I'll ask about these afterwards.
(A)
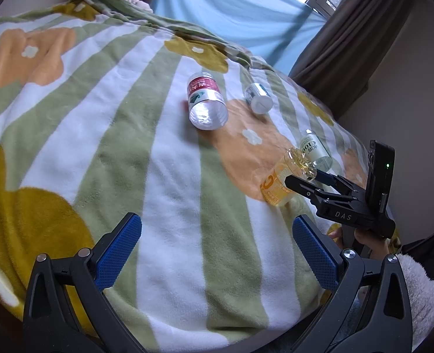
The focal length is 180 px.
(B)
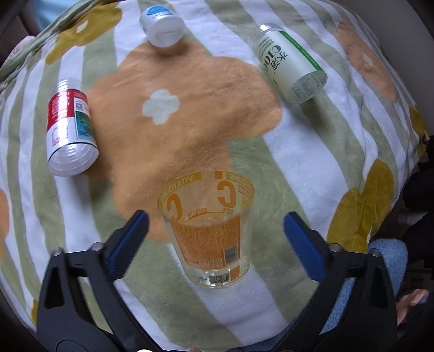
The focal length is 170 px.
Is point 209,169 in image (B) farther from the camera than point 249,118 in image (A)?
No.
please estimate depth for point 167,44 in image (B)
Approximately 192 mm.
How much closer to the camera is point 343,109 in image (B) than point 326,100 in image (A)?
901 mm.
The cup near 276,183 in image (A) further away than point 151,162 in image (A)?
Yes.
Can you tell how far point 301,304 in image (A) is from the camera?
Approximately 191 mm.
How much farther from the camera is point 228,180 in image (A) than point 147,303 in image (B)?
134 mm.
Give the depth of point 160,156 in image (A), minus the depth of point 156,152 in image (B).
64 mm.
